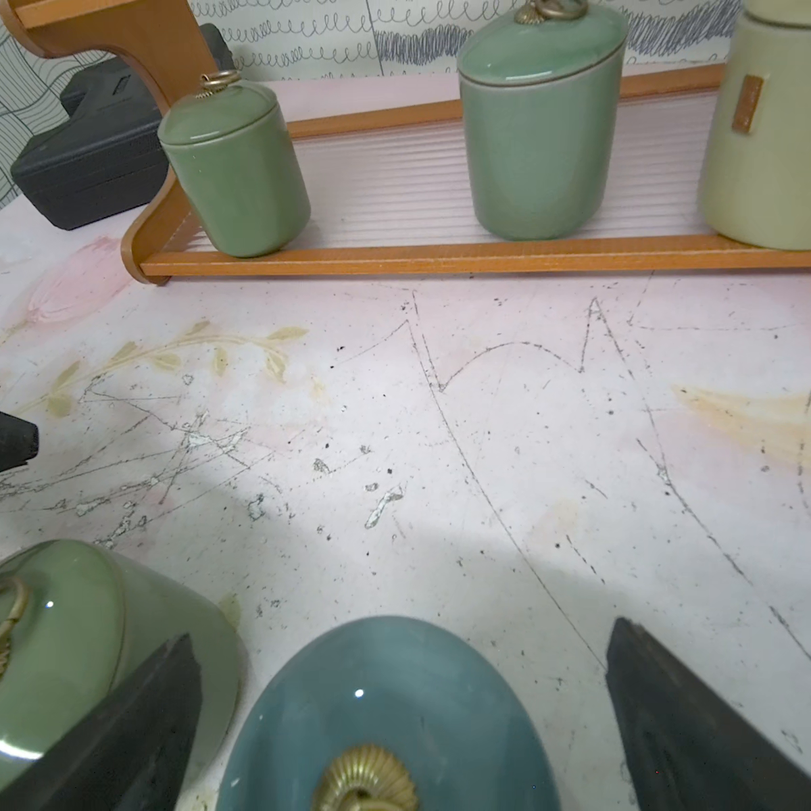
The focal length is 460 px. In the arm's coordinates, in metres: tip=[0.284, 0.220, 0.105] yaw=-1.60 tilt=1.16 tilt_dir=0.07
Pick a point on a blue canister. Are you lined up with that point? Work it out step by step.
Blue canister: pixel (390, 701)
Spot straight below the gripper: (411, 665)
Offset right in the image ≈ -0.004 m
Offset up in the image ≈ -0.007 m
Image right, in the arm's axes = (cos(yaw), sin(yaw)) = (cos(-1.60), sin(-1.60)) = (-0.029, -1.000)
Image up, in the arm's axes = (-sin(yaw), cos(yaw)) = (1.000, -0.029)
Move = offset right × image right + offset up × image up = -0.004 × (-0.029, -1.000) + (-0.007) × (1.000, -0.029) = (-0.007, 0.004) m
New position = tip + move = (0.284, 0.220) + (-0.007, 0.004) = (0.277, 0.224) m
Distance to move = √((-0.007)² + 0.004²) = 0.008 m
Lined up (within 0.02 m)? 0.008 < 0.02, so yes
